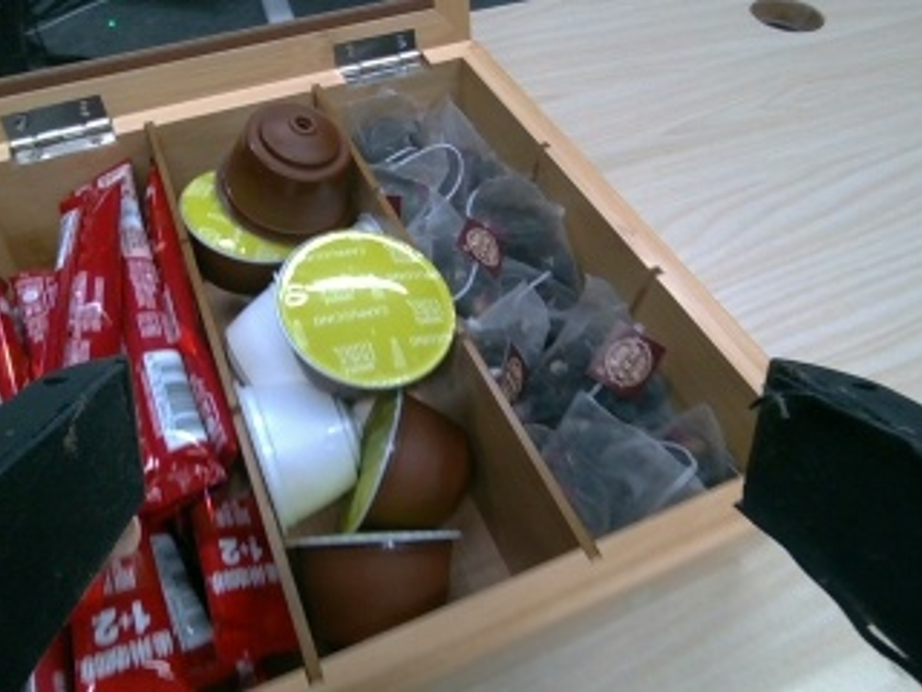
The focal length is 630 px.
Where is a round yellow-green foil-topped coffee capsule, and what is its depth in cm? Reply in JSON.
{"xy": [361, 295], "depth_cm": 18.4}
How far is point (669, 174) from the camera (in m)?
0.35
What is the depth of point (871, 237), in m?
0.32
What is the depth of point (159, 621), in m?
0.16
